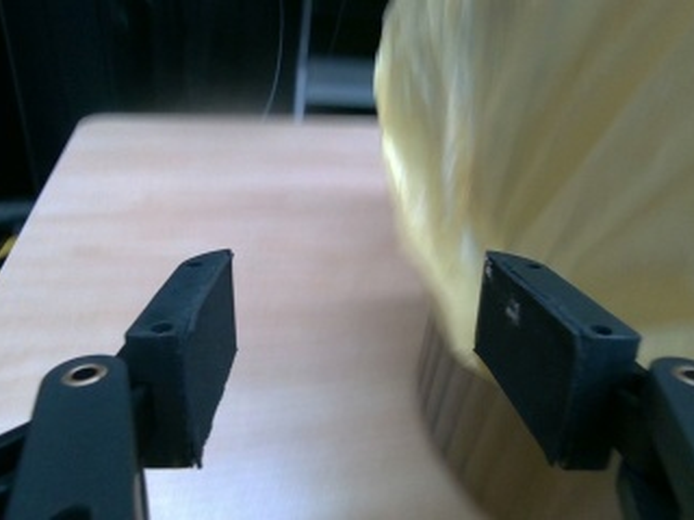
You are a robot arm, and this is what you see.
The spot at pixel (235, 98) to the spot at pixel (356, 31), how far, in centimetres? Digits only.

57.1

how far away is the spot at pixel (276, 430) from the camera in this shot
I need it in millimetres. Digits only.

202

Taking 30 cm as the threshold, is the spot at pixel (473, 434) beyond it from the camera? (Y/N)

N.

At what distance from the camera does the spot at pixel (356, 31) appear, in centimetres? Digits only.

185.1

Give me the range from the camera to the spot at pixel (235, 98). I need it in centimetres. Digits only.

198.4

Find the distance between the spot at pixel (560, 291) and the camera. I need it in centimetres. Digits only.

8.9

